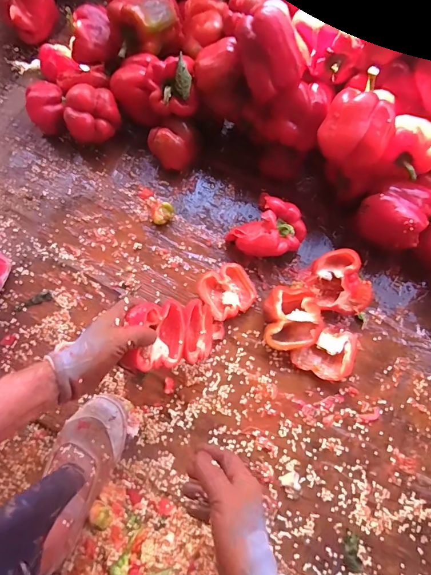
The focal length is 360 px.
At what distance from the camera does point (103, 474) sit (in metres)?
0.488

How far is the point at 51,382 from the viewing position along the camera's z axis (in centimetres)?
36.6

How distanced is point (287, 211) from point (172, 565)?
0.535 m

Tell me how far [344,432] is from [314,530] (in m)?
0.139

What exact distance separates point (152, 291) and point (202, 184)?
0.710 feet

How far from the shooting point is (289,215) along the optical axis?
1.888ft

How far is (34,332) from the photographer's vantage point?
22.57 inches

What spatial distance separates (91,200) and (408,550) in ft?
2.381

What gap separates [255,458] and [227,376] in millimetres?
122

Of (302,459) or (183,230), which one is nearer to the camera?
(302,459)

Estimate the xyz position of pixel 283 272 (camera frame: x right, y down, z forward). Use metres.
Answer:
(0.115, -0.026, 0.618)

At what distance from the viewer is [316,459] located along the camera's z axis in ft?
1.738

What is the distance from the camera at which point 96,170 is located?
66.3 cm

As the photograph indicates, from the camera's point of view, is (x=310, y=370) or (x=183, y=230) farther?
(x=183, y=230)

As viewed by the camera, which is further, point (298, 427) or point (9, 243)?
point (9, 243)

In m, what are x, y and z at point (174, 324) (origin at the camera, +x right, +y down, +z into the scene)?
(-0.055, 0.051, 0.490)

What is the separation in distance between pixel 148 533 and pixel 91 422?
0.180 meters

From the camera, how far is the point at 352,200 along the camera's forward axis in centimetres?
67.2

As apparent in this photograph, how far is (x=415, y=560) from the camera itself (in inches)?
19.66

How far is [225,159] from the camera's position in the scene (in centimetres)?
73.4

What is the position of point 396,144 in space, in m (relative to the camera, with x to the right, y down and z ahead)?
(0.256, -0.202, 0.513)
